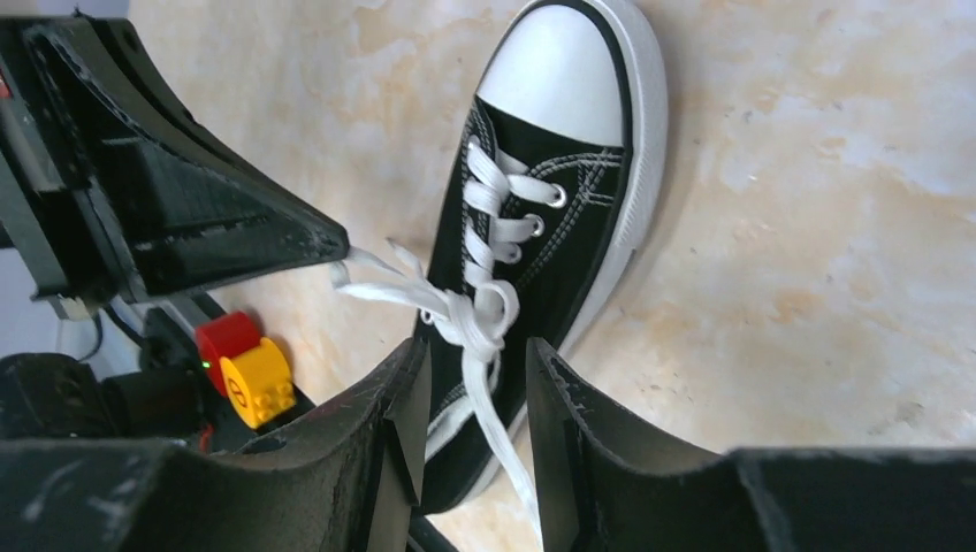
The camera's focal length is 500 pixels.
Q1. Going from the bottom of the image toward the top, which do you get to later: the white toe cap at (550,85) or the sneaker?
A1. the white toe cap

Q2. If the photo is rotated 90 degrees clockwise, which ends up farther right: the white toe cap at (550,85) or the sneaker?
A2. the white toe cap

